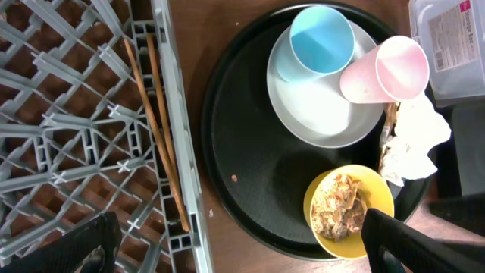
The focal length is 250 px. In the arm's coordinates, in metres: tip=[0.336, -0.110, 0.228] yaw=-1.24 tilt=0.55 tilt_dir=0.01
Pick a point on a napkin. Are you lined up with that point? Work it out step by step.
Napkin: pixel (414, 140)
Going straight down, the gripper lands at: (209, 173)
Error right in the image: about 0.271 m
Error up in the image: about 0.045 m
Image right, in the arm's axes = (cos(yaw), sin(yaw)) = (cos(-1.24), sin(-1.24)) = (0.325, -0.946)
Image up, in the arm's axes = (-sin(yaw), cos(yaw)) = (0.946, 0.325)
Move = error right * image right + error up * image up = 0.271 * (0.325, -0.946) + 0.045 * (0.946, 0.325) = (0.131, -0.242) m
Goal = tip + move = (0.336, -0.110) + (0.131, -0.242) = (0.467, -0.352) m
Distance to move = sqrt(0.131^2 + (-0.242)^2) = 0.275 m
Lined up (within 0.02 m)? 0.275 >= 0.02, so no
